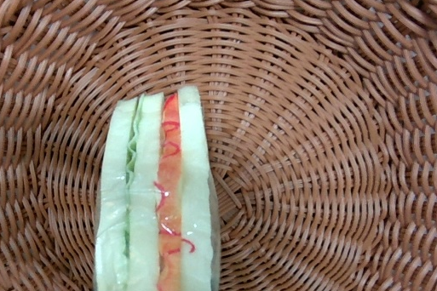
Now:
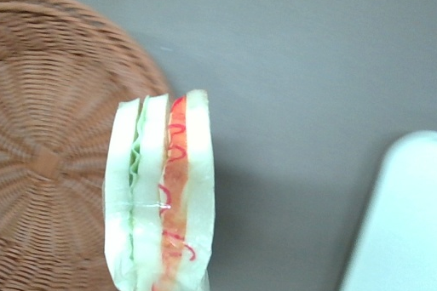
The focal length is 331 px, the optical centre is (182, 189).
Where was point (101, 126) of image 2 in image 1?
[319, 176]
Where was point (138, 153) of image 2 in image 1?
moved
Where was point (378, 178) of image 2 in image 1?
out of view
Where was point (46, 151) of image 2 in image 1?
hidden
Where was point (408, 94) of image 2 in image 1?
out of view
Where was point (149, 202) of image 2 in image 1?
moved
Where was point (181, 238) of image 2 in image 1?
moved
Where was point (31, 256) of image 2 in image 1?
out of view
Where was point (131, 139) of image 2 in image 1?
moved
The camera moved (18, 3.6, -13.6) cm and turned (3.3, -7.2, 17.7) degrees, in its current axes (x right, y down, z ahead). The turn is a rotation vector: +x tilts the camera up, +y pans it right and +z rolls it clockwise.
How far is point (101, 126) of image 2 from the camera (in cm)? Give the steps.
In image 1: (319, 176)
Lens distortion: small
With the camera's turn undone = (319, 176) rotated by (-3.3, 7.2, -17.7) degrees = (361, 145)
Parallax in x = 361 - 101 = 260 px
Pixels from centre = 361 - 182 = 179 px
Depth = (focal length * move right - pixels from centre * move ahead) / parallax = (331 * 18 - 179 * (-13.6)) / 260 = (5958 - (-2434.4)) / 260 = 8392.4 / 260 = 32.3 cm
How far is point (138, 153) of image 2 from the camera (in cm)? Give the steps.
In image 1: it moved, so can't triangulate
Depth by eye ≈ 15.8 cm
